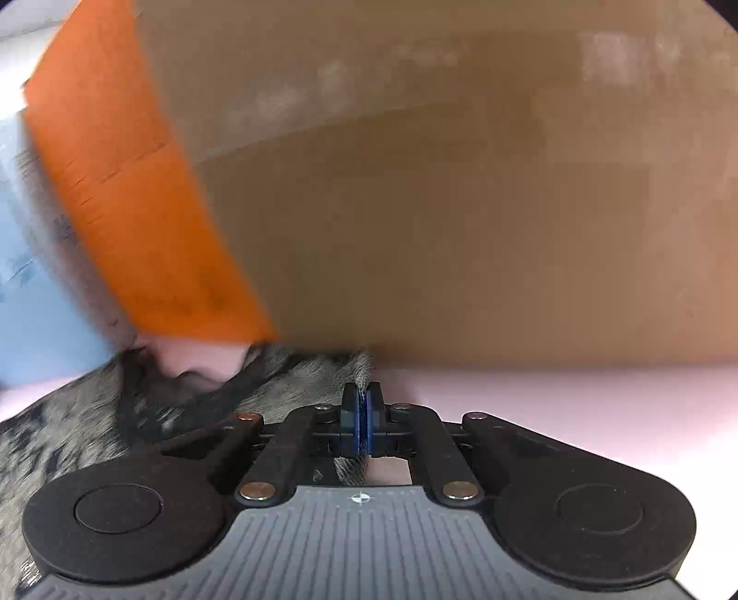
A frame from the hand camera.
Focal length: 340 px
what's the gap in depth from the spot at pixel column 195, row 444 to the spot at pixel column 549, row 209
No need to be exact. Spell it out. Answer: Twenty-four millimetres.
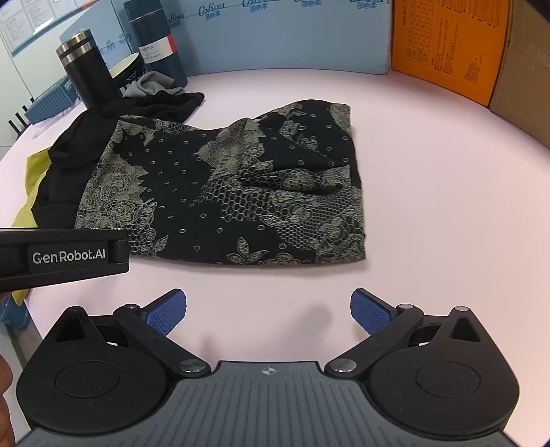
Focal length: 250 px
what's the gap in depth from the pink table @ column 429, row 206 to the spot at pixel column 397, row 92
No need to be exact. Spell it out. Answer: One hundred twelve millimetres.
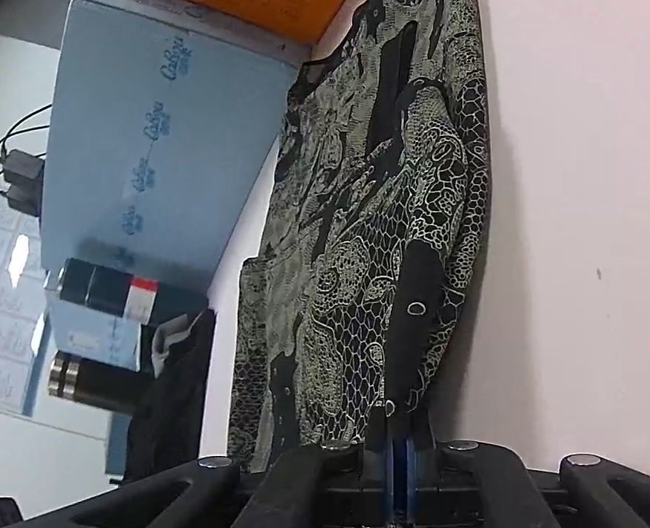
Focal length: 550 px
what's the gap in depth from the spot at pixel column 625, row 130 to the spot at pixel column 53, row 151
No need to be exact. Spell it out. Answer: Five hundred forty-one millimetres.
